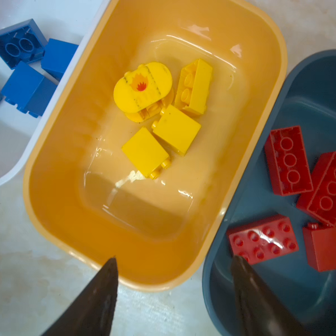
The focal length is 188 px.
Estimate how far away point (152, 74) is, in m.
0.193
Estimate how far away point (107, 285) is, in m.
0.079
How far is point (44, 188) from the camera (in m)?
0.168
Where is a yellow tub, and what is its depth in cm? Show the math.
Location: (43, 204)
Opposite edges: (65, 87), (242, 170)
Apparent size = √((242 - 65)² + (170 - 87)²) = 195 px
True size ≈ 16.2 cm
Distance from the camera = focal length × true size / apparent size = 188 × 16.2 / 195 = 15.6 cm
